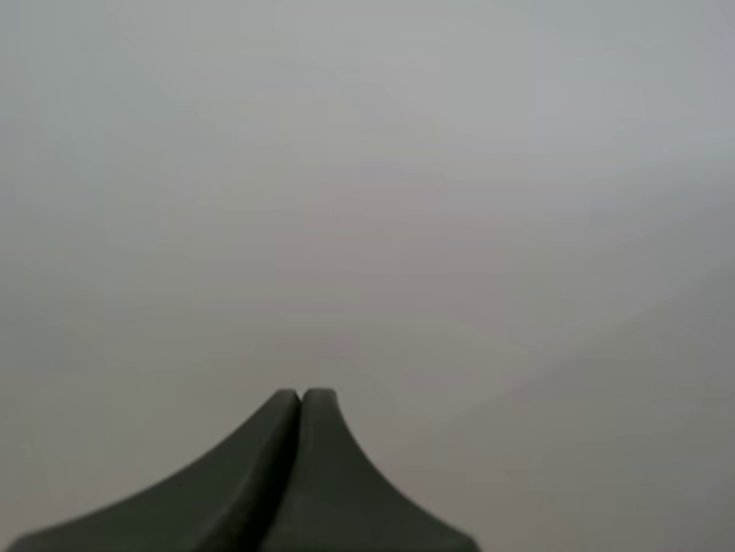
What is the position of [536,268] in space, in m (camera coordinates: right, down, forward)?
(0.158, -0.008, 0.483)

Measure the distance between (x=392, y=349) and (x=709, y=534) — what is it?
35.5 cm

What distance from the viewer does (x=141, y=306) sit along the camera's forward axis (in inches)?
21.81

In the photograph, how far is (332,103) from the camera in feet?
1.618

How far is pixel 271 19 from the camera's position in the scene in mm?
497

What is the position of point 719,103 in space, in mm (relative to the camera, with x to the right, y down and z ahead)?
(301, -148, 437)

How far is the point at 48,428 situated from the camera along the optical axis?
59.8 centimetres

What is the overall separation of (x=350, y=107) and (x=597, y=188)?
0.240 m

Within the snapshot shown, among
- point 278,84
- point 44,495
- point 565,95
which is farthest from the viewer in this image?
point 44,495

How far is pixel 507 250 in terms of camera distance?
1.591 ft

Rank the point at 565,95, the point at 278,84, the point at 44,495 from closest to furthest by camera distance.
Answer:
the point at 565,95 < the point at 278,84 < the point at 44,495

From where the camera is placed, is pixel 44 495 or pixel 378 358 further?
pixel 44 495

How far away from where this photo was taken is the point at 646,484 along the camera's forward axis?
1.646 feet

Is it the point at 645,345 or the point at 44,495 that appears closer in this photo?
the point at 645,345

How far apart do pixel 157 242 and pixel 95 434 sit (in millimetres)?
242

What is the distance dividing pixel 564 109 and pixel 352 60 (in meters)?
0.200

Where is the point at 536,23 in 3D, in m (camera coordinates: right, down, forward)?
(0.150, -0.225, 0.454)

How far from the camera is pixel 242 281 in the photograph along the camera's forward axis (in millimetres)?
531

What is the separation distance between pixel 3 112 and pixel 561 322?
0.627 metres

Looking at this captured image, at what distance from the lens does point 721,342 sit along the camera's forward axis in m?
0.470

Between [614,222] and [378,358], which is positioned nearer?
[614,222]

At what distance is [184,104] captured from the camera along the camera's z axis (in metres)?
0.519

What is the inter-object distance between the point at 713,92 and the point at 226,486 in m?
0.518
